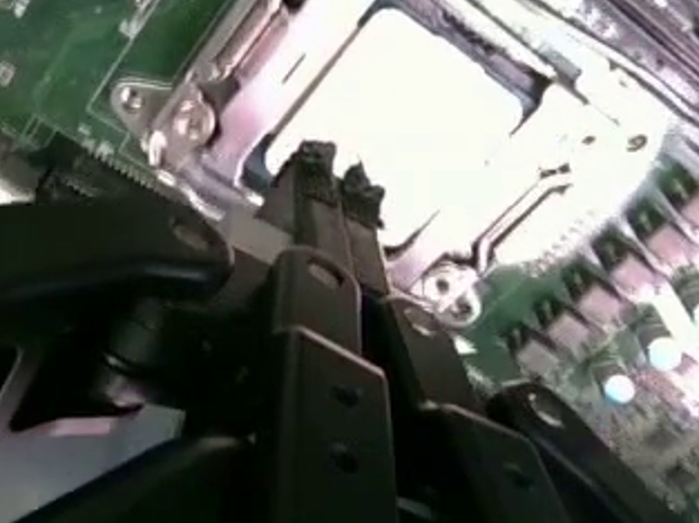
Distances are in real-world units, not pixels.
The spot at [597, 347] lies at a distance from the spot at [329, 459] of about 16.4cm.
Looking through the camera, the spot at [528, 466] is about 9.7cm away.
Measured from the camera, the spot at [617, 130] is 19.5cm away.
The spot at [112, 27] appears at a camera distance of 17.7cm.
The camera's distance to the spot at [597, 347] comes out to 23.2cm.
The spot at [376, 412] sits 9.3cm from the camera.
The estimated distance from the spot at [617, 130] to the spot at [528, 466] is 11.6cm.
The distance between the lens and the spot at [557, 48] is 18.6cm.
